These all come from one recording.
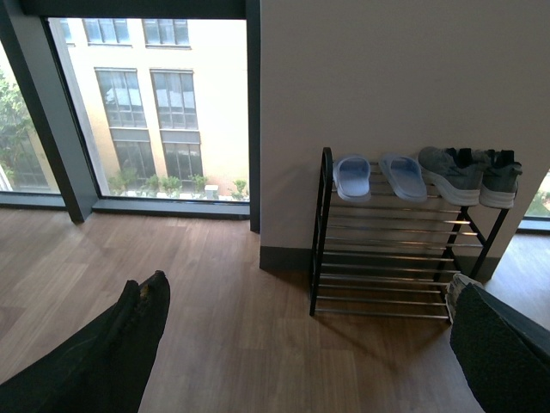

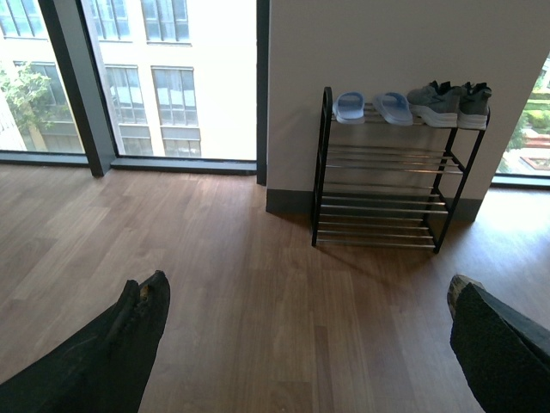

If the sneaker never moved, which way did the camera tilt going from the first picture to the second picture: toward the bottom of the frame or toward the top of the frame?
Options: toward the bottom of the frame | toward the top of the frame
toward the bottom of the frame
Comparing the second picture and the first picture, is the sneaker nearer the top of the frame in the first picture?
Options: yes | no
no
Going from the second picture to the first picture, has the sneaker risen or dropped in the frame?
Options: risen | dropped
dropped
